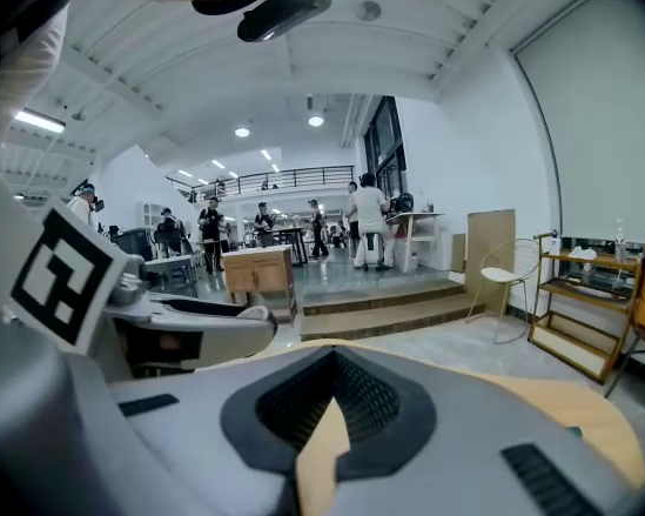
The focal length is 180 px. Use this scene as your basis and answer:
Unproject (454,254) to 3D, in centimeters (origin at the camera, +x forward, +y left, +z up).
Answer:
(189.6, -164.3, 4.4)

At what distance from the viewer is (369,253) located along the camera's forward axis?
240.8 centimetres

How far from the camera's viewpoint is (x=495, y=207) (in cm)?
125.4

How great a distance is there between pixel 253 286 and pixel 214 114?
6351mm

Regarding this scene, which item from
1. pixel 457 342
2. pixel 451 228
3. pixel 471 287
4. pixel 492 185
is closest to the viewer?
pixel 457 342

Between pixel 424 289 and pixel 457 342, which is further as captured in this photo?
pixel 424 289

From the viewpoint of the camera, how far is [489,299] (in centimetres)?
130.5

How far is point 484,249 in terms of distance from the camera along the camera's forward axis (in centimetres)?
141.7

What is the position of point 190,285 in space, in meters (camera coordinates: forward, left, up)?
(1.900, 1.608, -0.327)

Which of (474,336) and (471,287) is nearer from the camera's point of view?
(474,336)

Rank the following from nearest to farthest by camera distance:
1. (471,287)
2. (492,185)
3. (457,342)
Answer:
1. (457,342)
2. (492,185)
3. (471,287)

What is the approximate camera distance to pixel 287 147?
504.8 centimetres

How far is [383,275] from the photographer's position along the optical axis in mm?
2129

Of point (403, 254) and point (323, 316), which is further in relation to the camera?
point (403, 254)

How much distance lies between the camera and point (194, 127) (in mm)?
4552

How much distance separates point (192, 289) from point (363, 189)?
258.0 centimetres

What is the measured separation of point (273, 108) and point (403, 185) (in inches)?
177.79

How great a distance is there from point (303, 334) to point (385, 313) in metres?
0.75

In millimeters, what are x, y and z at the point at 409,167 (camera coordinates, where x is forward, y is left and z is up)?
(2817, -1571, 1663)

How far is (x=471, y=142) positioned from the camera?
1354 mm

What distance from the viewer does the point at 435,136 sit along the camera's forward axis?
1.94 meters

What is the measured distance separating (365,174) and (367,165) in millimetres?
3352

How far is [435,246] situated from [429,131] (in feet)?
5.69
